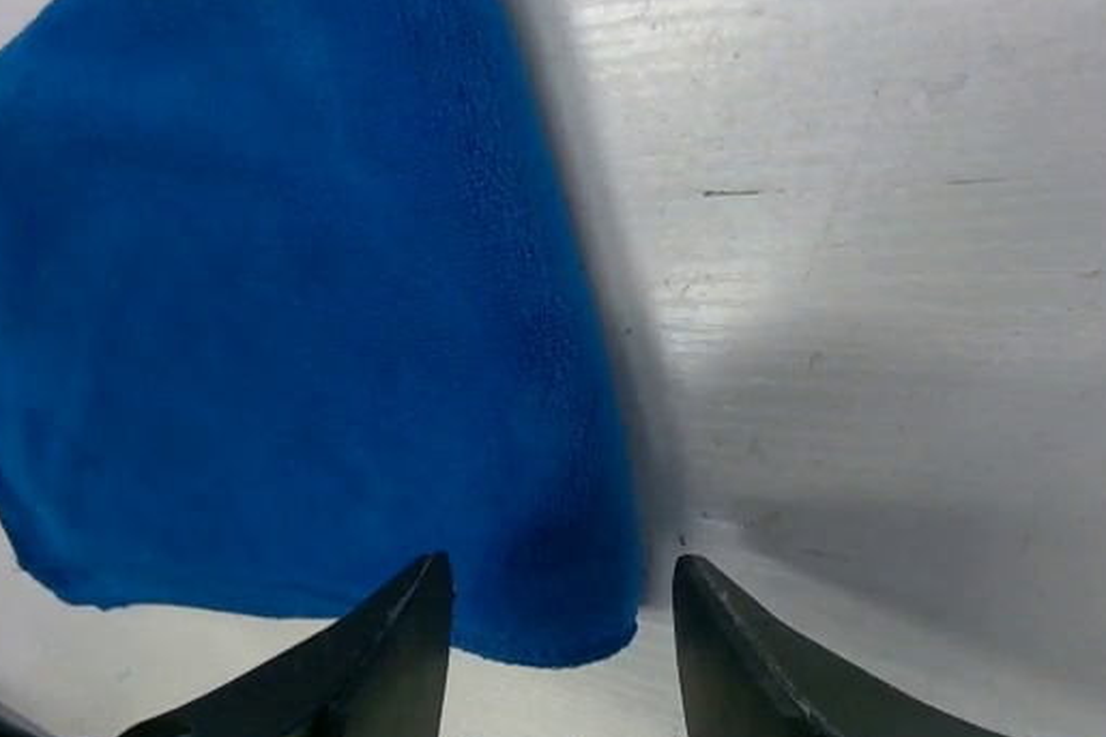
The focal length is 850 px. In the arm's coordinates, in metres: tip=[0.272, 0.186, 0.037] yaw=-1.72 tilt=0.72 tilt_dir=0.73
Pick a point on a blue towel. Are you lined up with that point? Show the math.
Blue towel: at (224, 276)
Spot straight below the gripper: (614, 533)
Error right in the picture ≈ -0.104 m
Error up in the picture ≈ 0.037 m
Picture right, in the arm's axes = (cos(yaw), sin(yaw)) = (cos(-1.72), sin(-1.72)) = (-0.149, -0.989)
Picture up, in the arm's axes = (-sin(yaw), cos(yaw)) = (0.989, -0.149)
Move = error right × picture right + error up × picture up = -0.104 × (-0.149, -0.989) + 0.037 × (0.989, -0.149) = (0.052, 0.097) m
Goal = tip + move = (0.272, 0.186) + (0.052, 0.097) = (0.324, 0.283) m
Length of the move = √(0.052² + 0.097²) = 0.110 m
Lined up (within 0.02 m)? 0.110 ≥ 0.02, so no
